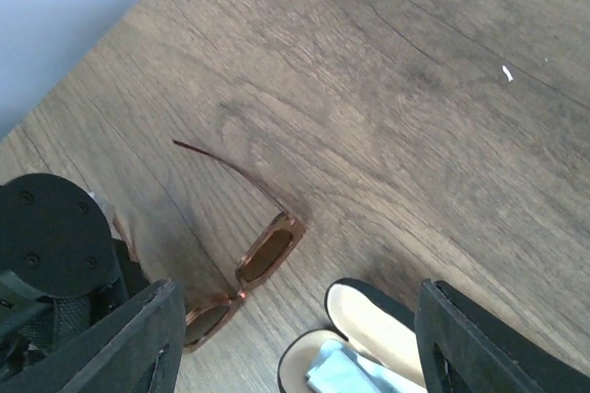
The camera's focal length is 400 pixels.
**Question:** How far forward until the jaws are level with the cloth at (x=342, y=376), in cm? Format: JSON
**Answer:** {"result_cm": 10.7}

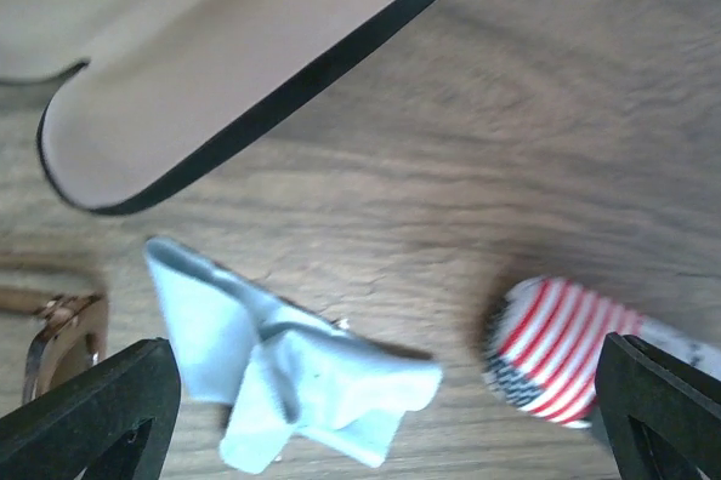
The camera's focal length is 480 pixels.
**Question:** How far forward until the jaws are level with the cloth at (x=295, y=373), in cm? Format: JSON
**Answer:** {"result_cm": 7.4}

